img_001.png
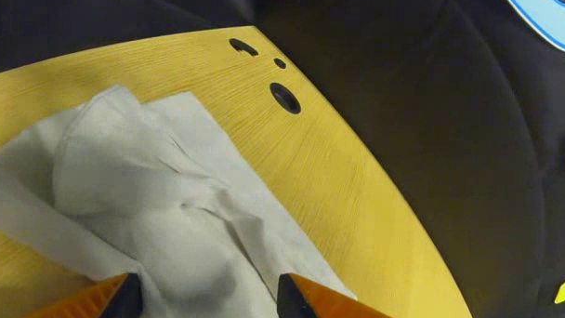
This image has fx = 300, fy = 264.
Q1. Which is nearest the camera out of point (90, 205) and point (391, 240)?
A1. point (90, 205)

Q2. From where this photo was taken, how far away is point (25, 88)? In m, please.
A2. 0.123

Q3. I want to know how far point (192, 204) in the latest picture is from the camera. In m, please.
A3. 0.168

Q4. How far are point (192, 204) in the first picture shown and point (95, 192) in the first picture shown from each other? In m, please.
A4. 0.058

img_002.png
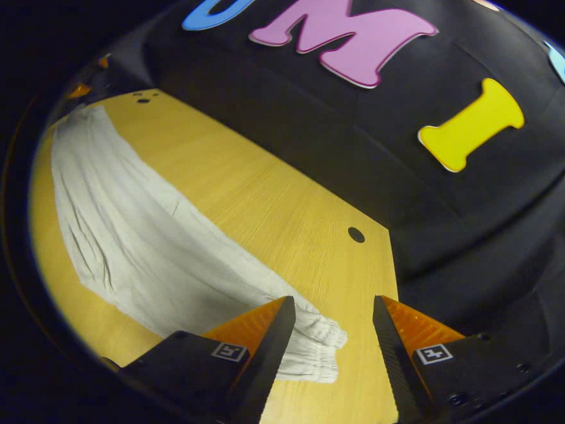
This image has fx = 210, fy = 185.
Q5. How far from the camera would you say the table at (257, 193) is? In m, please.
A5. 0.458

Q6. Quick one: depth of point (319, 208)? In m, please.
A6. 0.526

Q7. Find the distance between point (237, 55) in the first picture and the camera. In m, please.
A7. 0.353

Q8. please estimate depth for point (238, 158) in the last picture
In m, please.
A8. 0.530

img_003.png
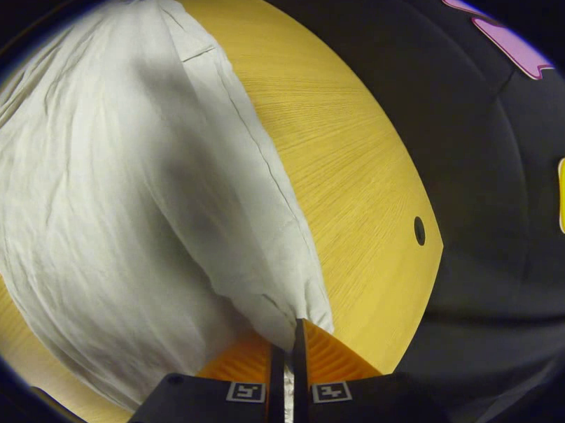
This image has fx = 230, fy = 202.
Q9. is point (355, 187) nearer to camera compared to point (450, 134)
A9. yes

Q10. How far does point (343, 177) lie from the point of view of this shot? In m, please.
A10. 0.239

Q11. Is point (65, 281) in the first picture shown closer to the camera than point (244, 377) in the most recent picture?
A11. no

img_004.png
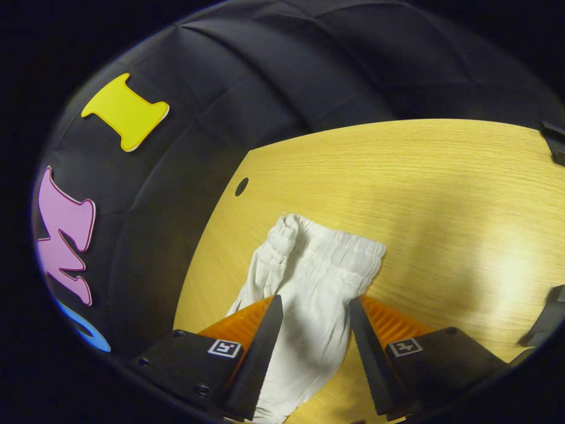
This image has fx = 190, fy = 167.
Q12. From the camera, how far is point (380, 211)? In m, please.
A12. 0.144

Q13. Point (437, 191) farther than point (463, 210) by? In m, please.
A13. 0.022

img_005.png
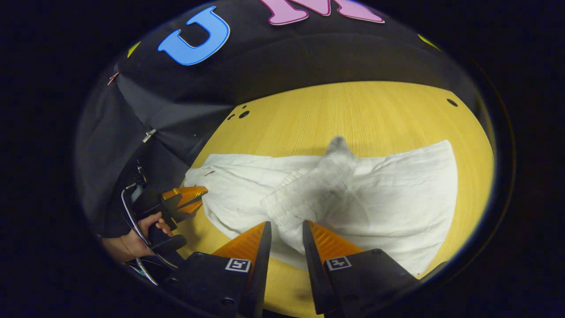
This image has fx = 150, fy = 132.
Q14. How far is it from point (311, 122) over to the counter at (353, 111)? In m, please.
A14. 0.128

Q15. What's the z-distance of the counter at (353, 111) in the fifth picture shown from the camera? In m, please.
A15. 0.336

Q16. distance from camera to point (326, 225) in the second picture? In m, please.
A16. 0.485

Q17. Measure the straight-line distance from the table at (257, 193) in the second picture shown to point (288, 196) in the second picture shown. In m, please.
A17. 0.087

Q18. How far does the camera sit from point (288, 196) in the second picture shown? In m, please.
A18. 0.504

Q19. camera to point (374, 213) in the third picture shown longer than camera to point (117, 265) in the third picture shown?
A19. yes

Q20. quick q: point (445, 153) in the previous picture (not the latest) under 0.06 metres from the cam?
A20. no

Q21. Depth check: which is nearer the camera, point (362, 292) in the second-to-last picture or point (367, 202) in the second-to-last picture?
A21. point (362, 292) in the second-to-last picture

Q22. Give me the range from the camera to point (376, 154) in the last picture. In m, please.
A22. 0.240

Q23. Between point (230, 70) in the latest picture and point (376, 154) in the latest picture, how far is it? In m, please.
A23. 0.577

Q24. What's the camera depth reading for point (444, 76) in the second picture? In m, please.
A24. 0.245

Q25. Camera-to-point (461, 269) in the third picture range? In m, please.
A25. 0.444

